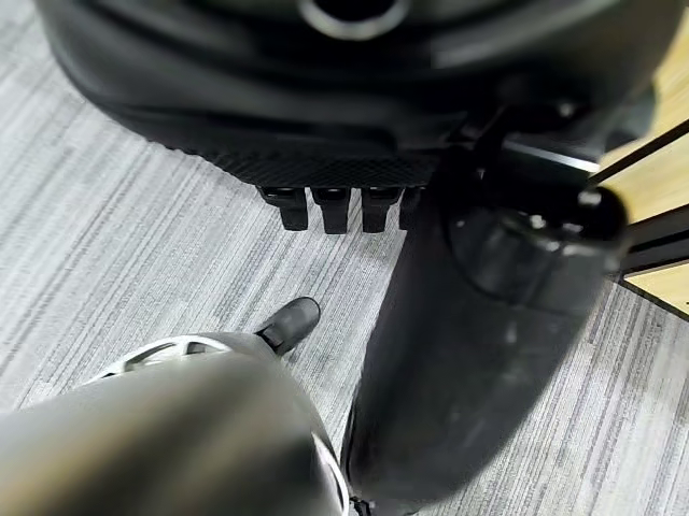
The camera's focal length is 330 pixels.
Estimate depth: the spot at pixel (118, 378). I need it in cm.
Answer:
9.1cm
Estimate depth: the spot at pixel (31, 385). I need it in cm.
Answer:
53.7cm
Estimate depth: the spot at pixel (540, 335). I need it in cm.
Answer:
4.9cm
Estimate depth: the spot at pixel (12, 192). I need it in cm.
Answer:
58.5cm
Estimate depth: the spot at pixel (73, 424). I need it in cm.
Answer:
7.0cm
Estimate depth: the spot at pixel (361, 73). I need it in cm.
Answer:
4.3cm
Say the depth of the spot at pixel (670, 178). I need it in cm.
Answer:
39.0cm
